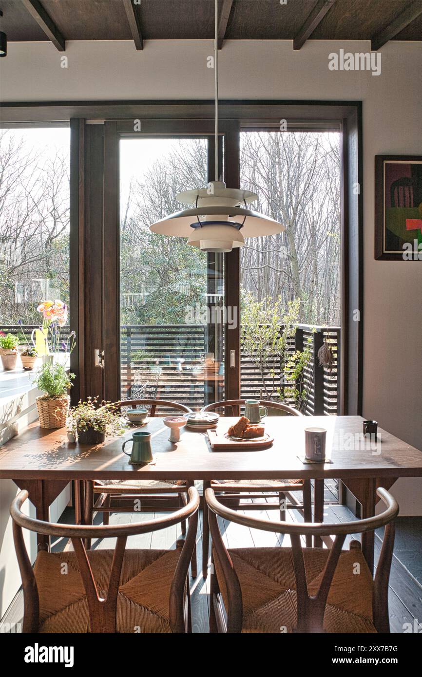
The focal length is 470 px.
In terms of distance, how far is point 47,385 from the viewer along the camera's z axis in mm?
2223

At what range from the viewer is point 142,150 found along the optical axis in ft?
10.2

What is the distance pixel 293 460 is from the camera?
1845 mm

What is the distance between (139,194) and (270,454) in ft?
6.57

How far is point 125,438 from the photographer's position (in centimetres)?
213

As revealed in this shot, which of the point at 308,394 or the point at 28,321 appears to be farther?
the point at 308,394

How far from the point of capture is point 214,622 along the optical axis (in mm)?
1634

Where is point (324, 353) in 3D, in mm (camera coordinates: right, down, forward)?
(868, 114, 3631)

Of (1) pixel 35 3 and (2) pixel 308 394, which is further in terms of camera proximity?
(2) pixel 308 394

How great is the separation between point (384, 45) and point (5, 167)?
2578 mm

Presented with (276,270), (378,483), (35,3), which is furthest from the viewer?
(276,270)

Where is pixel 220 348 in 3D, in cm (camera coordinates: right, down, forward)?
(6, 7, 317)

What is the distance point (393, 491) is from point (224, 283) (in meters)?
1.73

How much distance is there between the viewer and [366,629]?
134 centimetres

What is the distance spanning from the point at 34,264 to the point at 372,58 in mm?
2573

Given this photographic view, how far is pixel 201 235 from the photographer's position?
174cm

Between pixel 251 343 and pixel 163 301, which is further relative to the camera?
pixel 251 343

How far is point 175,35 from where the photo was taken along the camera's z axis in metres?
2.95

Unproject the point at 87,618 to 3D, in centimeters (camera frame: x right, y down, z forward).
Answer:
(-35, 80, 135)

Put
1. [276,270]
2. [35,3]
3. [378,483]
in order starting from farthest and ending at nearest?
[276,270] → [35,3] → [378,483]

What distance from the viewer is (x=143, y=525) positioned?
123 centimetres

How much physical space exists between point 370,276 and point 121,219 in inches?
65.7

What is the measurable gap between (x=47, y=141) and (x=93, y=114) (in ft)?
1.20
